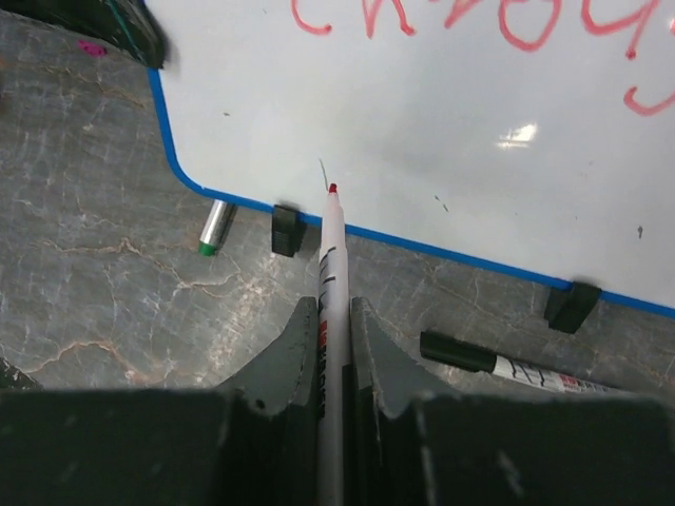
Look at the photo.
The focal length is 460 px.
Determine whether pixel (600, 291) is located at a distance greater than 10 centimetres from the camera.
yes
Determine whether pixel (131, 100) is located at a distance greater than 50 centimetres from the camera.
no
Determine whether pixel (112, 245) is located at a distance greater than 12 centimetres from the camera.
yes
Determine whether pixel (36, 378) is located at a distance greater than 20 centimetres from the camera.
yes
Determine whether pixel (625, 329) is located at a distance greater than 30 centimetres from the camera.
no
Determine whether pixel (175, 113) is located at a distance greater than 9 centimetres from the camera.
yes
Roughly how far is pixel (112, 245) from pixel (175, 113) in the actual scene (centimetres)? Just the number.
11.5
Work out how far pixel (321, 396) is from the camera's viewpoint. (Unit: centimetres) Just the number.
10.3
